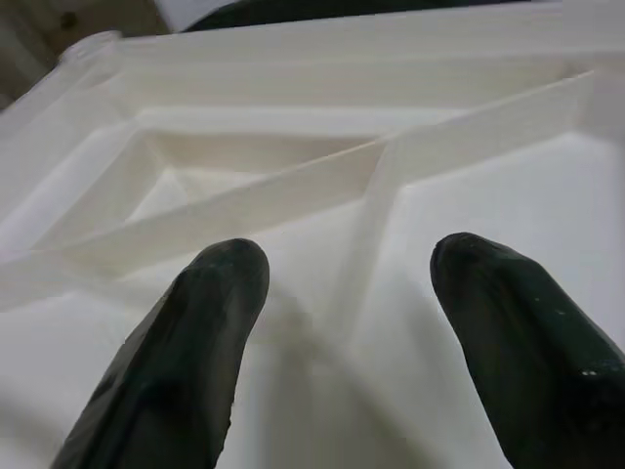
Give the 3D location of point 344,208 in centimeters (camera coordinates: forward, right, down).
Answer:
(16.3, 1.1, -1.0)

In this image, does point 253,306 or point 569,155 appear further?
point 569,155

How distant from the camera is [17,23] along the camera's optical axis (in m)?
0.886

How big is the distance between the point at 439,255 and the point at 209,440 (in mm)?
64

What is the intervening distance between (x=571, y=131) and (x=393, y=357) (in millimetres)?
125

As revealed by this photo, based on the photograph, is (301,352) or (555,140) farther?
(555,140)

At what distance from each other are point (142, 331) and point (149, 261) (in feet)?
0.360

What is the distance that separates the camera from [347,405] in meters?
0.117

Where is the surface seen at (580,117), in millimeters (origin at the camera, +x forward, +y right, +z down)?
(168, 112, -49)

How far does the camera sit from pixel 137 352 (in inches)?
2.38

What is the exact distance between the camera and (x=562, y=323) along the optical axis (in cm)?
6.0

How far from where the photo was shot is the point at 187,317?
6.5cm

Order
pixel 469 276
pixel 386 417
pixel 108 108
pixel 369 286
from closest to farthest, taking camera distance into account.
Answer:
1. pixel 469 276
2. pixel 386 417
3. pixel 369 286
4. pixel 108 108

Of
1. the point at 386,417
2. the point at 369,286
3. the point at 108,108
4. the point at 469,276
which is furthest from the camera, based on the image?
the point at 108,108

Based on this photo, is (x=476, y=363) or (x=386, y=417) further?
(x=386, y=417)

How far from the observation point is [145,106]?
0.262 meters

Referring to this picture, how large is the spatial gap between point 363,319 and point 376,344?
0.42 inches

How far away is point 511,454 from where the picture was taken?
0.224 feet

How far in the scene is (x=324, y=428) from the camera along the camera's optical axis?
0.377 ft

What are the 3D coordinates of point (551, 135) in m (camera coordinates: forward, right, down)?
(0.168, 0.099, -0.042)

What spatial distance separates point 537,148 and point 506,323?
127mm

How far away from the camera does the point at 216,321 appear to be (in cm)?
6.8

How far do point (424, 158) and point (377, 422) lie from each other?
10.6cm
